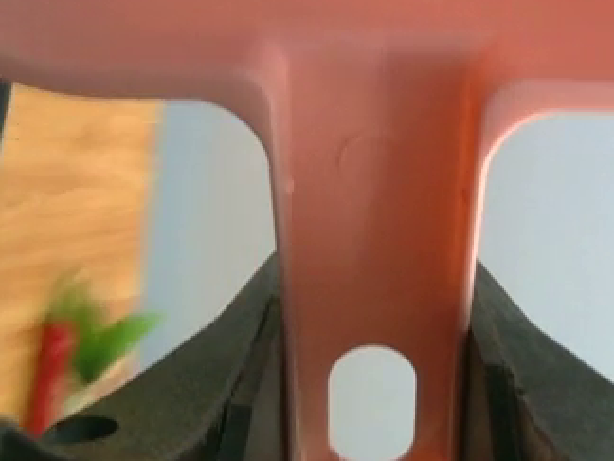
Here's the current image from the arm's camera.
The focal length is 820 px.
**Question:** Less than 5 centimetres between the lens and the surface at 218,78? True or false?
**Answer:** False.

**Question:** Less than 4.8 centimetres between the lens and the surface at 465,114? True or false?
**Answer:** False.

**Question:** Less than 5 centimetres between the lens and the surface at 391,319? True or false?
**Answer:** False.

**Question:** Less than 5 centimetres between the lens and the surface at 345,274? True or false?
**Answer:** False.

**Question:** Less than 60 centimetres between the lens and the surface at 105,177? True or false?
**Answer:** False.

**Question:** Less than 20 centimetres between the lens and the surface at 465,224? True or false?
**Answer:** True.

